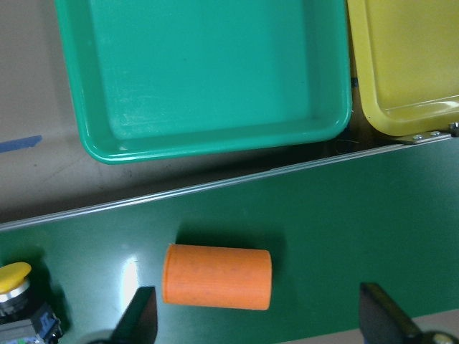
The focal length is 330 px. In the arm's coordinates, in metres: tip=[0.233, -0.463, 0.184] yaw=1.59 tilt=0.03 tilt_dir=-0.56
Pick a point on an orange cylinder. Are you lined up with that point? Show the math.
Orange cylinder: at (208, 276)
Going straight down, the gripper lands at: (248, 225)
Gap right in the picture ≈ -0.032 m
Gap up in the picture ≈ -0.030 m
Picture right, in the arm's axes = (cos(yaw), sin(yaw)) = (cos(1.59), sin(1.59)) = (-0.019, 1.000)
Picture up, in the arm's axes = (-sin(yaw), cos(yaw)) = (-1.000, -0.019)
Move = gap right × picture right + gap up × picture up = -0.032 × (-0.019, 1.000) + (-0.030) × (-1.000, -0.019) = (0.031, -0.031) m
New position = tip + move = (0.233, -0.463) + (0.031, -0.031) = (0.264, -0.494) m
Distance to move = √(0.031² + (-0.031)²) = 0.044 m
Lined up (within 0.02 m)? 0.044 ≥ 0.02, so no
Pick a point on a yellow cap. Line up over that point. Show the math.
Yellow cap: at (13, 274)
Going straight down, the gripper lands at: (248, 225)
Gap right in the picture ≈ -0.185 m
Gap up in the picture ≈ -0.028 m
Picture right, in the arm's axes = (cos(yaw), sin(yaw)) = (cos(1.59), sin(1.59)) = (-0.019, 1.000)
Picture up, in the arm's axes = (-sin(yaw), cos(yaw)) = (-1.000, -0.019)
Move = gap right × picture right + gap up × picture up = -0.185 × (-0.019, 1.000) + (-0.028) × (-1.000, -0.019) = (0.032, -0.184) m
New position = tip + move = (0.233, -0.463) + (0.032, -0.184) = (0.265, -0.647) m
Distance to move = √(0.032² + (-0.184)²) = 0.187 m
Lined up before moving (within 0.02 m)? 0.187 ≥ 0.02, so no
